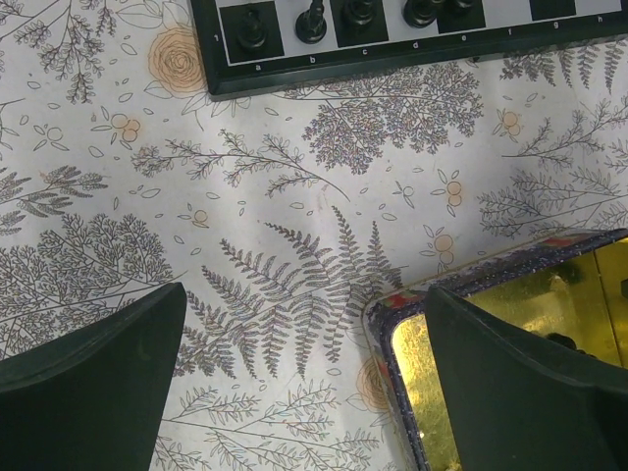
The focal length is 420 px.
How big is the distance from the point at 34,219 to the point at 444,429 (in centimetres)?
28.6

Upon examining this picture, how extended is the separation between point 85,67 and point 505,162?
268 millimetres

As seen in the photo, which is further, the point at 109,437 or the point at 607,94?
the point at 607,94

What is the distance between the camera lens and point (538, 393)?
76mm

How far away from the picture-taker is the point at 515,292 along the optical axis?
0.282 metres

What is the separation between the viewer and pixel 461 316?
0.114m

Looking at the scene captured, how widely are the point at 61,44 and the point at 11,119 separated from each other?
0.168 feet

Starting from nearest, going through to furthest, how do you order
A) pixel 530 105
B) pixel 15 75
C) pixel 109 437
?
pixel 109 437 < pixel 15 75 < pixel 530 105

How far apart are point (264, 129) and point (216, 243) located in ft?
0.249

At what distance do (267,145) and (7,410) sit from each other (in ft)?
0.705

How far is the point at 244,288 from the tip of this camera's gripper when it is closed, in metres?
0.119

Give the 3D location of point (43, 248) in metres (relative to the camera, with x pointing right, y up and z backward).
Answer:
(-0.157, -0.008, -0.242)

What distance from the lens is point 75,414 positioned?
7.8 cm

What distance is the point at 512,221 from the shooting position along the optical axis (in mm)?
285

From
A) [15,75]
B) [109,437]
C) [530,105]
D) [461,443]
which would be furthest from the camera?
[530,105]

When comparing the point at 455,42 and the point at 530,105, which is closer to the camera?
the point at 455,42

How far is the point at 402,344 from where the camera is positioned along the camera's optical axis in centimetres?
27.2

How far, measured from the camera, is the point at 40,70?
0.784ft

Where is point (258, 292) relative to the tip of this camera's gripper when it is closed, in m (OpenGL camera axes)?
(-0.032, -0.015, -0.112)

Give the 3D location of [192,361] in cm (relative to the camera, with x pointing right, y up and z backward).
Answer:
(-7.4, -7.7, -25.7)

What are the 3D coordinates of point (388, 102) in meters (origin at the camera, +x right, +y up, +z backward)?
(0.047, 0.085, -0.269)

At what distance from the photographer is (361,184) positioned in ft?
0.881

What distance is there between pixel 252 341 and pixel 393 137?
157mm

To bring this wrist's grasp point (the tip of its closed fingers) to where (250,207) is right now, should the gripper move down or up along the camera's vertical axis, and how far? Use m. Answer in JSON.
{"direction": "up", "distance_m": 0.037}

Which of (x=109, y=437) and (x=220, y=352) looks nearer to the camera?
(x=109, y=437)

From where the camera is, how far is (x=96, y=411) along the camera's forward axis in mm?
86

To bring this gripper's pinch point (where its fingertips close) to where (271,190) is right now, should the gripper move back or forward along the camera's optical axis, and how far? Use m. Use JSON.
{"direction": "forward", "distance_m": 0.112}
